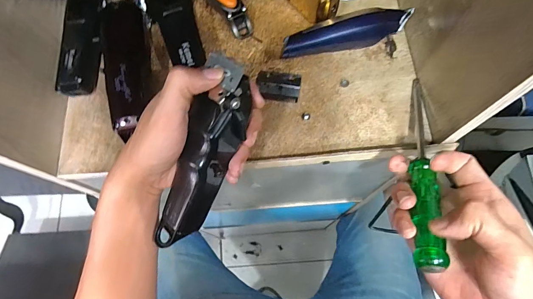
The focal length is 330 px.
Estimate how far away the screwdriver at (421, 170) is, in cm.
29.8
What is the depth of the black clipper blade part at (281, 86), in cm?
35.3
